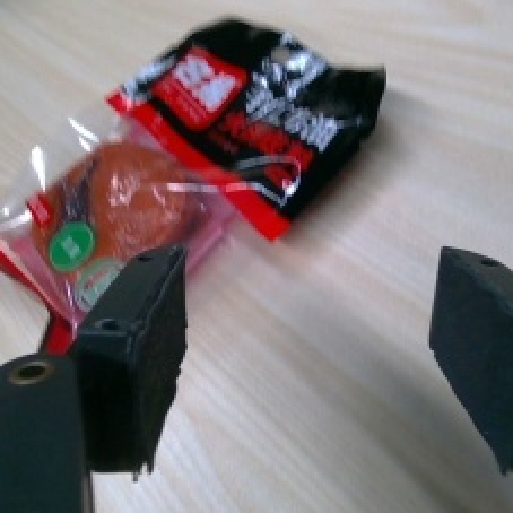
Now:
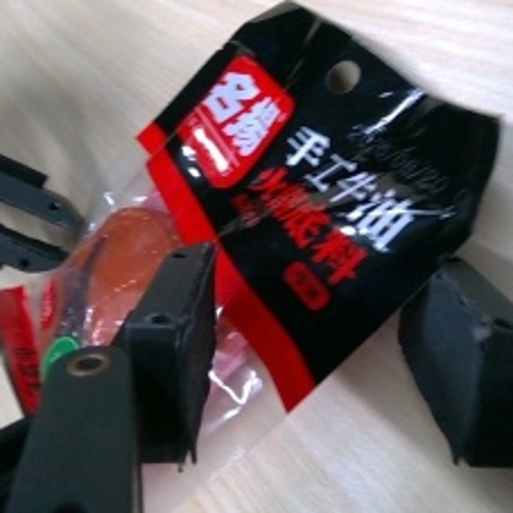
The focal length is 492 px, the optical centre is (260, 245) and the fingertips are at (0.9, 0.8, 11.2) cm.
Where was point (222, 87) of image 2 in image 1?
[185, 68]
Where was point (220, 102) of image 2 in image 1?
[186, 78]
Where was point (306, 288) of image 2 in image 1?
[279, 178]
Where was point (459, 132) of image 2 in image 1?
[360, 79]
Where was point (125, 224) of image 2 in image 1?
[113, 153]
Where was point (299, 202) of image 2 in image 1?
[261, 131]
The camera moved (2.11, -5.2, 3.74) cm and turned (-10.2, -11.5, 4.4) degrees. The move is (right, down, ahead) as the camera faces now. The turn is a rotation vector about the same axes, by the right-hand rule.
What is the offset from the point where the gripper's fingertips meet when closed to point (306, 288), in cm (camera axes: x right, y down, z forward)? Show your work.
In image 1: (279, 178)
Lens distortion: small
Without the rotation = (279, 178) rotated by (10.2, 11.5, -4.4) degrees = (374, 77)
Disparity in y = 77 - 288 = -211 px
Pixels from centre = 77 - 245 = -168 px
Depth = (focal length · move down - pixels from centre · move ahead) / disparity = (492 · (-5.2) - (-168) · 3.74) / (-211) = (-2558.4 - (-628.32)) / (-211) = -1930.08 / (-211) = 9.1 cm
Right of the camera = (x - centre x) · depth / focal length = (306 - 260) · 9.1 / 492 = 0.9 cm
Down from the camera = (y - centre y) · depth / focal length = (288 - 245) · 9.1 / 492 = 0.8 cm
From the fingertips = (right, down, depth) - fingertips = (0.9, 0.8, 9.1) - (0.9, 0.8, 11.2) = (0.0, 0.0, -2.1) cm
Between the fingers? yes
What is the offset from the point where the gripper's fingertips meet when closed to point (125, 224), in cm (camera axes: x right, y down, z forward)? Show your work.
In image 1: (113, 153)
Lens distortion: small
Without the rotation = (113, 153) rotated by (10.2, 11.5, -4.4) degrees = (202, 72)
Disparity in y = 72 - 224 = -152 px
Pixels from centre = 72 - 245 = -173 px
Depth = (focal length · move down - pixels from centre · move ahead) / disparity = (492 · (-5.2) - (-173) · 3.74) / (-152) = (-2558.4 - (-647.02)) / (-152) = -1911.38 / (-152) = 12.6 cm
Right of the camera = (x - centre x) · depth / focal length = (125 - 260) · 12.6 / 492 = -3.5 cm
Down from the camera = (y - centre y) · depth / focal length = (224 - 245) · 12.6 / 492 = -0.5 cm
From the fingertips = (right, down, depth) - fingertips = (-3.5, -0.5, 12.6) - (0.9, 0.8, 11.2) = (-4.4, -1.3, 1.4) cm
Between the fingers? no
